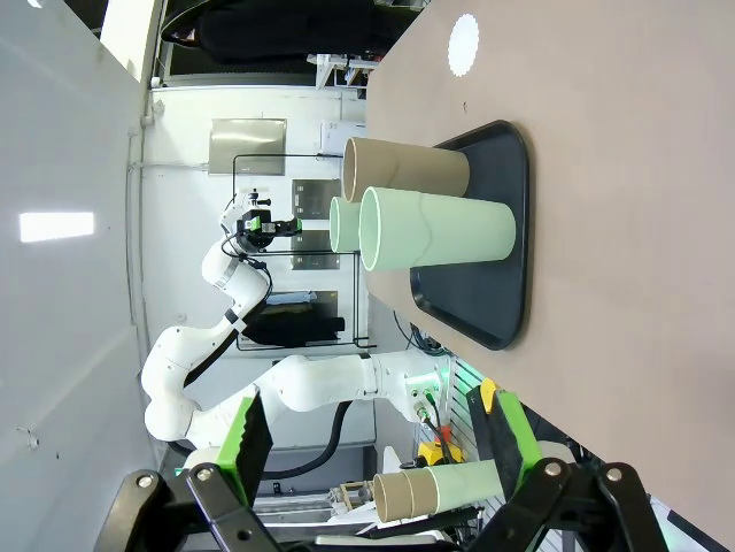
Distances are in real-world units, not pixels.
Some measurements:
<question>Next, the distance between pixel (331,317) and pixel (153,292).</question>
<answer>6.2 feet</answer>
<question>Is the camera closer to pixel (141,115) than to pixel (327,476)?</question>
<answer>Yes</answer>
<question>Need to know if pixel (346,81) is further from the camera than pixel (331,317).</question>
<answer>No</answer>
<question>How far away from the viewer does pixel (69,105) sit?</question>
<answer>7.0 feet</answer>
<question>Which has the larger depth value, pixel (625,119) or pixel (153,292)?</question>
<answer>Pixel (153,292)</answer>
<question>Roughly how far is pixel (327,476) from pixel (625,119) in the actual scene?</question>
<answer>17.4 feet</answer>
